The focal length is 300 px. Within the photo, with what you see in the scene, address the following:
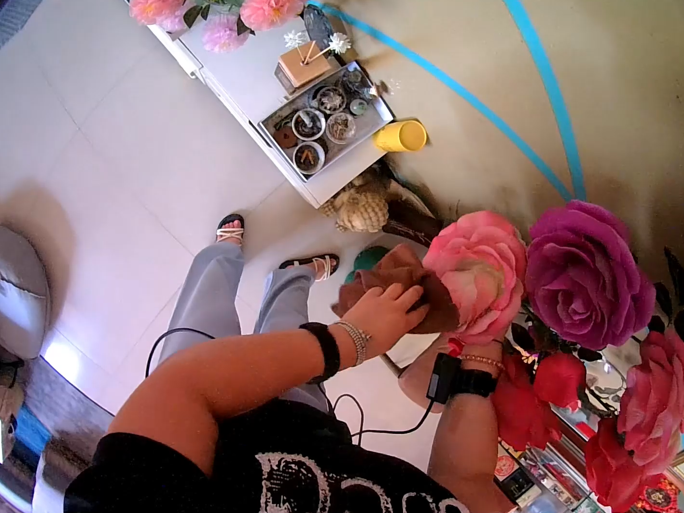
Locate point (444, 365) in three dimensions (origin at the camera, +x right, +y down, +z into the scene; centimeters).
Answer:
(14.3, 15.3, 37.9)

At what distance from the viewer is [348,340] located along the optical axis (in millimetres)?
339

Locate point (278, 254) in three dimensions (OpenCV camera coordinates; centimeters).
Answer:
(-24.6, -1.0, 114.2)

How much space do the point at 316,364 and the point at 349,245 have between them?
945 millimetres

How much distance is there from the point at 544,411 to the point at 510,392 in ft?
0.277

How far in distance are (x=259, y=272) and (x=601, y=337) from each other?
3.554 ft

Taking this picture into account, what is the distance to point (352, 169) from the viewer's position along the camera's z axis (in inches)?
33.26

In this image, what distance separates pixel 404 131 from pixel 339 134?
0.180 meters

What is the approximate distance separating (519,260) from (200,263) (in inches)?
33.67

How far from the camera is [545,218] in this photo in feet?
1.053

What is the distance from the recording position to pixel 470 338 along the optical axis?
0.385 meters

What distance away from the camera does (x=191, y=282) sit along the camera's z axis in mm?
746

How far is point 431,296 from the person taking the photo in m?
0.416

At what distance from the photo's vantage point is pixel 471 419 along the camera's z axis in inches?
12.74

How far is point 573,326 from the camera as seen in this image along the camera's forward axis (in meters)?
0.256

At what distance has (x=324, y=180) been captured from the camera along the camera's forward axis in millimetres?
822

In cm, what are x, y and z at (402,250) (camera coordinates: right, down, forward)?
(10.2, -1.0, 50.0)

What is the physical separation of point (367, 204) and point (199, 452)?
0.871 metres
